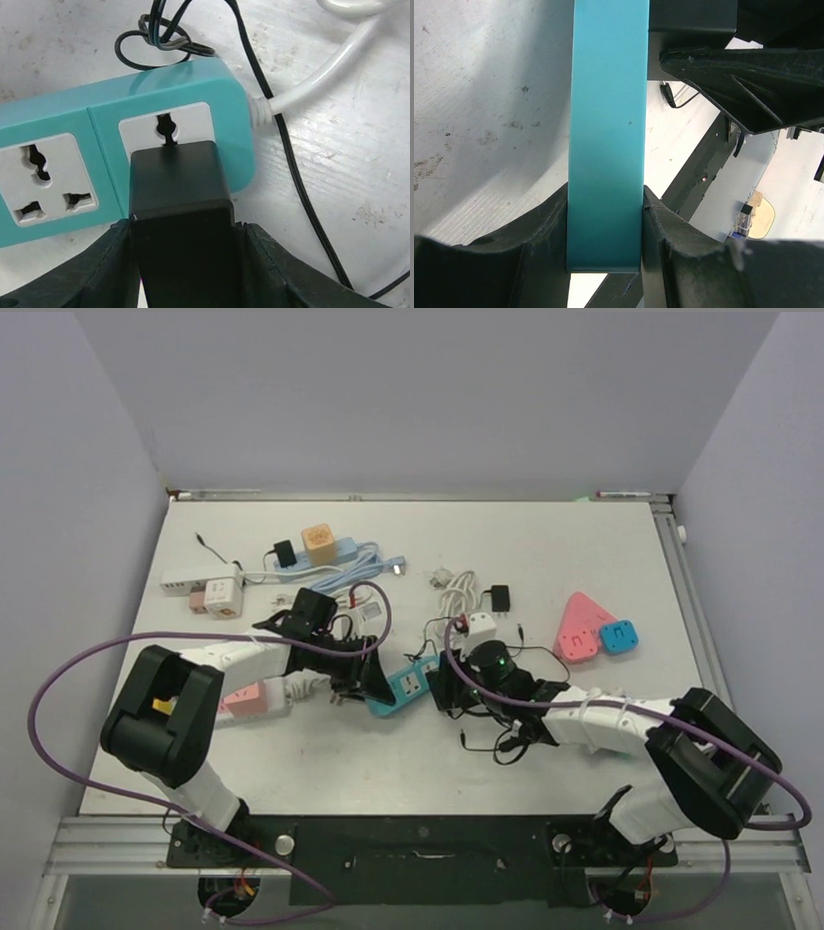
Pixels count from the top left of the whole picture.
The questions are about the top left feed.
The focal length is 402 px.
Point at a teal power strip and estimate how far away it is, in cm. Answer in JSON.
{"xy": [41, 176], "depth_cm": 15.2}
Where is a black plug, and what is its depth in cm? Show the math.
Pixel: (182, 265)
Opposite edges: (136, 258), (236, 240)
Span in pixels = √((236 - 136)² + (258 - 240)²) = 102 px
True span ≈ 3.1 cm
Distance = focal length · true span / span in pixels = 402 · 3.1 / 102 = 12.2 cm
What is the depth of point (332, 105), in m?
0.178
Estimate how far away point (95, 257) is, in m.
0.104
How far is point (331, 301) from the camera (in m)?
0.075
